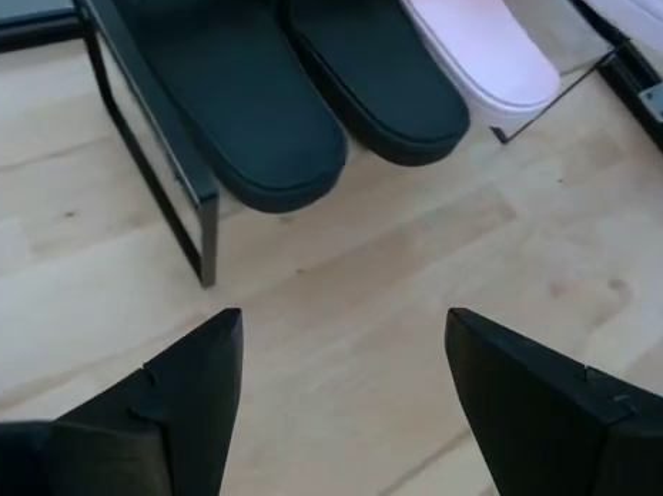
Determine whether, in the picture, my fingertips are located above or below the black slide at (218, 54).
below
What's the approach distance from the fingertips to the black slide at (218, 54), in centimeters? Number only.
18.5
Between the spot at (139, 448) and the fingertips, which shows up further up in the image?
the fingertips
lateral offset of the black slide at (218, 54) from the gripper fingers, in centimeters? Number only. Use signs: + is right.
-5.9
